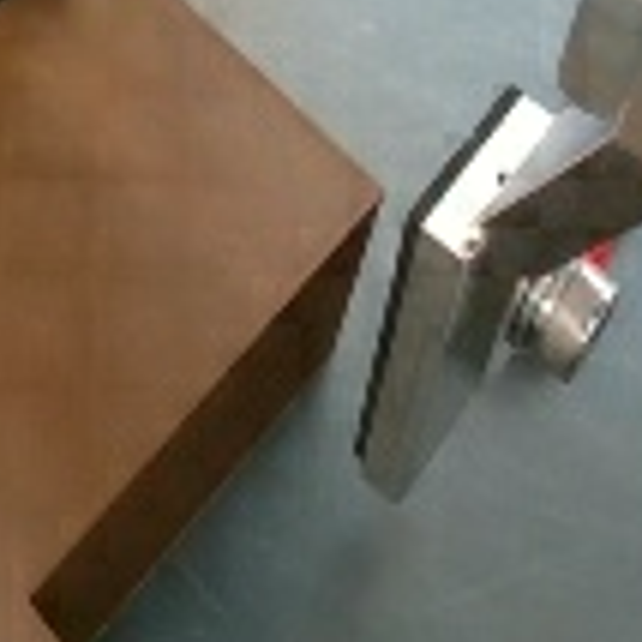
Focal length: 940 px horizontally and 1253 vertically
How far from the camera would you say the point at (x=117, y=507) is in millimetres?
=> Approximately 119 mm
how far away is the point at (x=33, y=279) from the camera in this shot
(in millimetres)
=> Approximately 132 mm
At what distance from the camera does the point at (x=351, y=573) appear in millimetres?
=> Approximately 149 mm
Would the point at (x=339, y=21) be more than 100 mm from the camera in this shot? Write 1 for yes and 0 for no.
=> 1
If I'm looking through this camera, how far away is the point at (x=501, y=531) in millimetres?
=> Approximately 159 mm
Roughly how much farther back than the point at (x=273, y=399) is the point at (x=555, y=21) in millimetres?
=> Approximately 68 mm
